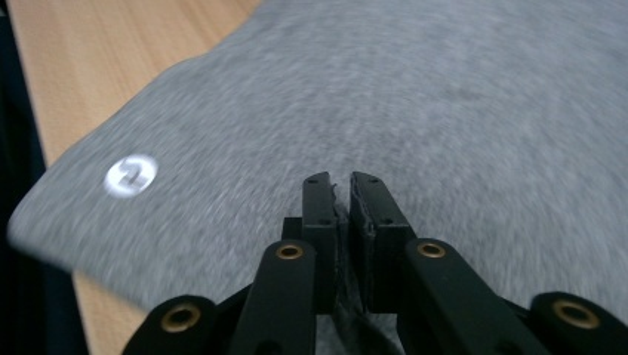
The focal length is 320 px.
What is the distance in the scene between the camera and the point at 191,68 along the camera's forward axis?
0.14 meters

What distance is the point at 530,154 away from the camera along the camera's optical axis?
106mm

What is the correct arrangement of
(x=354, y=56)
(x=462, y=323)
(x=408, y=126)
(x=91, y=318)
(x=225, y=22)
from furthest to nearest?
(x=225, y=22), (x=354, y=56), (x=408, y=126), (x=91, y=318), (x=462, y=323)

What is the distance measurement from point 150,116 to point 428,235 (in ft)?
0.35

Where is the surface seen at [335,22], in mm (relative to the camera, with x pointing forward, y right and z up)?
(153, 10, 74)

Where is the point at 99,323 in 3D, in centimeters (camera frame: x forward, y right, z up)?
(9.1, -6.1, -4.2)

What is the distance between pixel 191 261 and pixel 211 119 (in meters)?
0.05

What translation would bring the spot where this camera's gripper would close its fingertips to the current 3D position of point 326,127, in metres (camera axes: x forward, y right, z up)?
(0.003, -0.004, 0.024)

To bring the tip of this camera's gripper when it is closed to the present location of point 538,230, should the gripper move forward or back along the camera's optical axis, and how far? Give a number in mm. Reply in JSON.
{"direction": "back", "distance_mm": 19}

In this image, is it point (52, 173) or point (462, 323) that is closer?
point (462, 323)

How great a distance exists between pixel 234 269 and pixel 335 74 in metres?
0.09

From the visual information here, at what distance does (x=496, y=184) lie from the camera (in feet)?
0.33

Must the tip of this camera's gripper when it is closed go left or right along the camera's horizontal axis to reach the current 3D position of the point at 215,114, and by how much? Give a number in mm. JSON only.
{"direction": "left", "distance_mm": 45}

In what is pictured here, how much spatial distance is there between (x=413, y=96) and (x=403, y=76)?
1.3 centimetres

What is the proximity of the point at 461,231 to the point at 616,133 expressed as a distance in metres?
0.07

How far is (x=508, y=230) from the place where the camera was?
0.09 m

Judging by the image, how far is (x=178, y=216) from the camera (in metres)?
0.10

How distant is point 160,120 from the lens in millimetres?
117

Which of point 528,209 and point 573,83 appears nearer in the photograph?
point 528,209

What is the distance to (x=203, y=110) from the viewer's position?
0.12 meters

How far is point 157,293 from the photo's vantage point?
0.294 feet

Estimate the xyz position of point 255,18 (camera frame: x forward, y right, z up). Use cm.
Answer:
(16.0, -2.9, 7.9)

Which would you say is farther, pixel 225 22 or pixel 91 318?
pixel 225 22

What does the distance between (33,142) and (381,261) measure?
0.16 metres

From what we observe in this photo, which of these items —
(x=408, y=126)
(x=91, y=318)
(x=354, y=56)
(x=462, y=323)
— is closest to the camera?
(x=462, y=323)

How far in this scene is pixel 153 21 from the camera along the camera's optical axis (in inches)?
6.81

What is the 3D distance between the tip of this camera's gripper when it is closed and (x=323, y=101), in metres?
0.04
